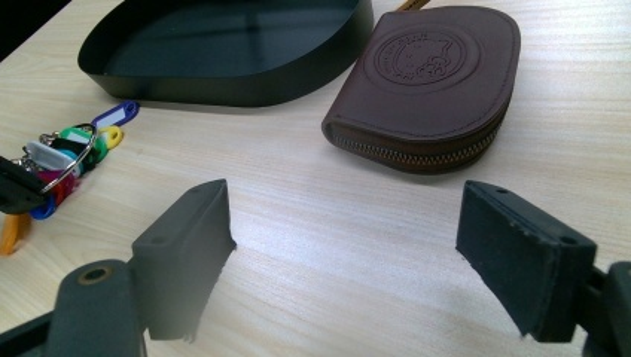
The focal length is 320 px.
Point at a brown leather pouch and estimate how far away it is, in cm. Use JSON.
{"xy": [417, 112], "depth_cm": 15.6}
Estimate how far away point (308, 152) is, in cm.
19.7
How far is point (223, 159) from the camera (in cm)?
21.5
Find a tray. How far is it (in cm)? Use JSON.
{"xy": [241, 52], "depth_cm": 27.7}
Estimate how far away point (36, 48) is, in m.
0.448
